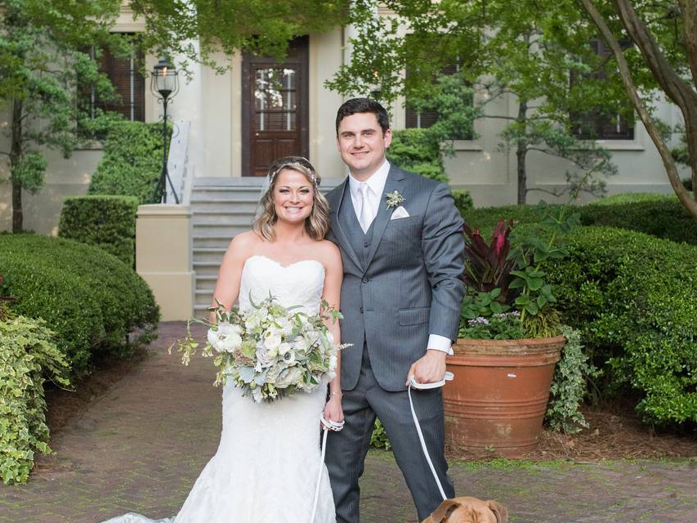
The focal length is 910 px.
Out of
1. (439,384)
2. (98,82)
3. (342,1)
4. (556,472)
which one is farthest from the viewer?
(98,82)

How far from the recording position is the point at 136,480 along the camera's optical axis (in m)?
5.99

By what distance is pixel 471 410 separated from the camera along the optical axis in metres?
6.48

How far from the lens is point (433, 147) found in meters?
19.6

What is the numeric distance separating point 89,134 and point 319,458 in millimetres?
17537

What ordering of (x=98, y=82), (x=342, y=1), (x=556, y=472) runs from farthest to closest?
(x=98, y=82), (x=342, y=1), (x=556, y=472)

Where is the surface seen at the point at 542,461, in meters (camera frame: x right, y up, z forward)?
(1.38, -1.42, 6.46)

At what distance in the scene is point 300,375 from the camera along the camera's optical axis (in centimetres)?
374

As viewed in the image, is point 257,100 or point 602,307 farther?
point 257,100

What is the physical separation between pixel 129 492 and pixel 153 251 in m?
8.83

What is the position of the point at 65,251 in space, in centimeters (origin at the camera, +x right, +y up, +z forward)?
(-301, 11, 971)

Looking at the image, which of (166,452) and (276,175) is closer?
(276,175)

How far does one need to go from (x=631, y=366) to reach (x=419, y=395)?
11.0 ft

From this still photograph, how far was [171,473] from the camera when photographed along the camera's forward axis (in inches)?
242

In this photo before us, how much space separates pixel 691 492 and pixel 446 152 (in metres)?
14.4

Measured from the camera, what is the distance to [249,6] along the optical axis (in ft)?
35.4

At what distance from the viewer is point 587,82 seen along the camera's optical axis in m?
12.4

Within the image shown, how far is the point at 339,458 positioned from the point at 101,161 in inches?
625

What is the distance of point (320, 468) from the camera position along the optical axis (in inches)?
157

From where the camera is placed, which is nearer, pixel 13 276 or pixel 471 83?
pixel 13 276

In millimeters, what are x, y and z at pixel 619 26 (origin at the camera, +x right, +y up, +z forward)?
(3166, 2741, 10622)

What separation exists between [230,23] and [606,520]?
764 centimetres

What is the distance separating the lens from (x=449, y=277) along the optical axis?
390 cm
